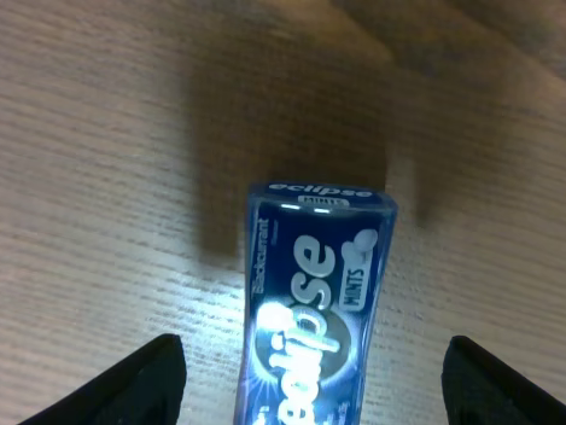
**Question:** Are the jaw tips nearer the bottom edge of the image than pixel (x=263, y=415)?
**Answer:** no

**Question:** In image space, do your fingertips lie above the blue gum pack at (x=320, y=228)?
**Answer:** no

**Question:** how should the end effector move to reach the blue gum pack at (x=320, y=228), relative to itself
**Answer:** right by 0.3 cm, up by 2.6 cm and forward by 1.7 cm

